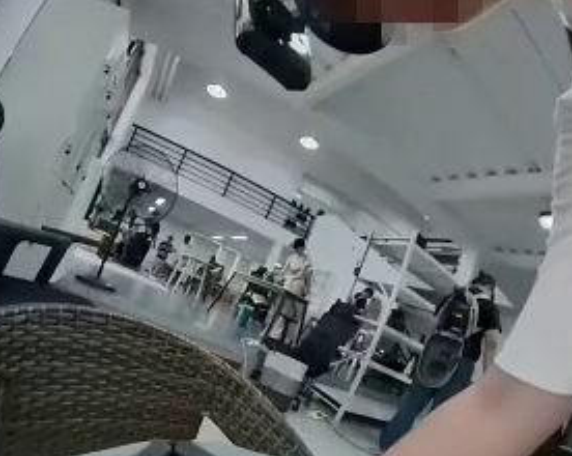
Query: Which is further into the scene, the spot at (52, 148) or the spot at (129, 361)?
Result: The spot at (52, 148)
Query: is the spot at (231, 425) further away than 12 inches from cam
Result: Yes
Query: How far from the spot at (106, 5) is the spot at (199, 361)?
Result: 67.4 inches
